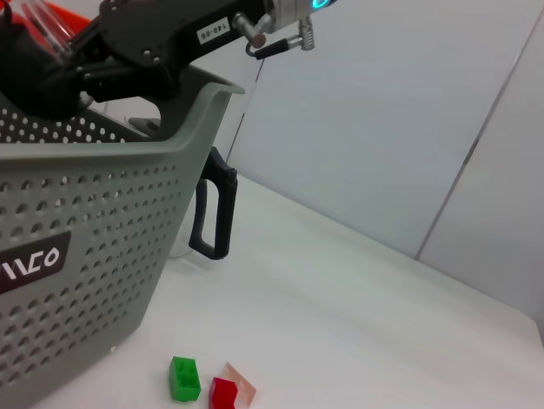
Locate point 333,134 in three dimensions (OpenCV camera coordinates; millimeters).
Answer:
(108, -124, 937)

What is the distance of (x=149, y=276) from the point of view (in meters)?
0.35

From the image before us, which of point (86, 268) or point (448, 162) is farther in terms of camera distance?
point (448, 162)

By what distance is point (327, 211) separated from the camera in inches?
37.54

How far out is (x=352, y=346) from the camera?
509 mm

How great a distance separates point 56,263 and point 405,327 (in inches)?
17.89

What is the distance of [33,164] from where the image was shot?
0.20 metres

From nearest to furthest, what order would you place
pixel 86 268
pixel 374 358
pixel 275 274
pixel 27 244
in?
pixel 27 244 → pixel 86 268 → pixel 374 358 → pixel 275 274

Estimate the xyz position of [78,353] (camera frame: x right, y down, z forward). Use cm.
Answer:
(-11.2, 8.6, 30.6)

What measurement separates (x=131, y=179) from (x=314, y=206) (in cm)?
70.7

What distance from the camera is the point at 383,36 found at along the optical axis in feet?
2.93

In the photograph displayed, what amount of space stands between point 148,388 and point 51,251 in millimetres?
144

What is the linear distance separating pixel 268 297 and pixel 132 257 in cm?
24.7

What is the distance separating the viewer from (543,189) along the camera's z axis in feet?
2.71

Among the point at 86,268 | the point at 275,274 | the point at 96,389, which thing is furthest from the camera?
the point at 275,274

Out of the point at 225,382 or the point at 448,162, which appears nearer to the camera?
the point at 225,382

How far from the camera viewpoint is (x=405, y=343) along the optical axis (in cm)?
56.5

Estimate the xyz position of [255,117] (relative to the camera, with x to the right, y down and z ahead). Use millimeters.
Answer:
(-32, -163, 990)

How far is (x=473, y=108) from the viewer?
85.1cm

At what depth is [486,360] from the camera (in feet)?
1.99

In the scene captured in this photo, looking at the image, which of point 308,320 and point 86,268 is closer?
point 86,268

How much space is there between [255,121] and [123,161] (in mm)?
752

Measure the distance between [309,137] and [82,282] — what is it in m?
0.72
